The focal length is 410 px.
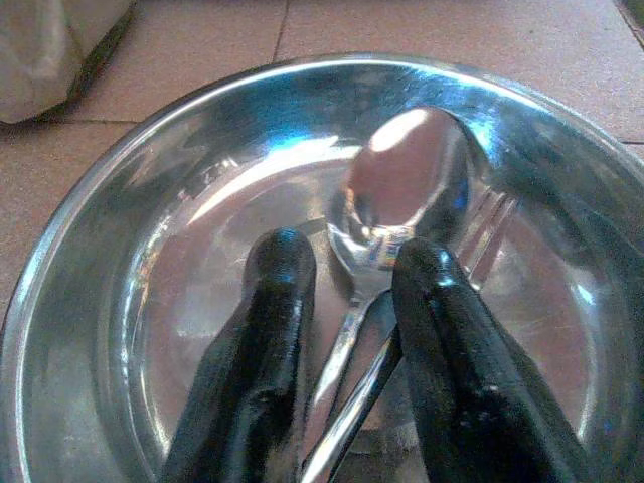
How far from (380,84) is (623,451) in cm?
13.0

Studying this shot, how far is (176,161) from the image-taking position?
14.0 centimetres

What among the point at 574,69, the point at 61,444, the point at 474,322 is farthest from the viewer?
the point at 574,69

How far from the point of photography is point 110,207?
123 mm

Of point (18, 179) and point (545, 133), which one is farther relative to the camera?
point (18, 179)

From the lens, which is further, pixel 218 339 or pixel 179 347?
pixel 179 347

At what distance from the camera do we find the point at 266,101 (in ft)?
0.489

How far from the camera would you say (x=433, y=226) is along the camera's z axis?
122 mm

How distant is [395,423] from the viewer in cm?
9.8

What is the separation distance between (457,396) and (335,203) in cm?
8.3

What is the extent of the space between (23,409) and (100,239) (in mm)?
49

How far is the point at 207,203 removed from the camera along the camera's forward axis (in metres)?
0.144

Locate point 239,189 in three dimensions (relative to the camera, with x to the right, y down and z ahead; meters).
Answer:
(-0.031, -0.019, 0.148)

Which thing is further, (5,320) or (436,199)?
(436,199)

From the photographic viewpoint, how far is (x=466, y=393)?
0.199 ft

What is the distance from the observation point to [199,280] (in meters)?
0.129

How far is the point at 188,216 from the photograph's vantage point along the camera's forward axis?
141 mm

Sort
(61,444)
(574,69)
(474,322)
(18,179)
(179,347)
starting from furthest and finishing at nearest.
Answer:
(574,69) > (18,179) > (179,347) > (61,444) > (474,322)

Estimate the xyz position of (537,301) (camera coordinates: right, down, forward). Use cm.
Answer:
(6.6, 1.9, 12.6)

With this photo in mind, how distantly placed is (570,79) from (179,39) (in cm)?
19.2

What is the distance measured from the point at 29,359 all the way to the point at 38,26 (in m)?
0.119

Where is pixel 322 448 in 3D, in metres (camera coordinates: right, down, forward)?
(-0.001, 0.044, 0.086)

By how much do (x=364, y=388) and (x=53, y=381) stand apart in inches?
2.94
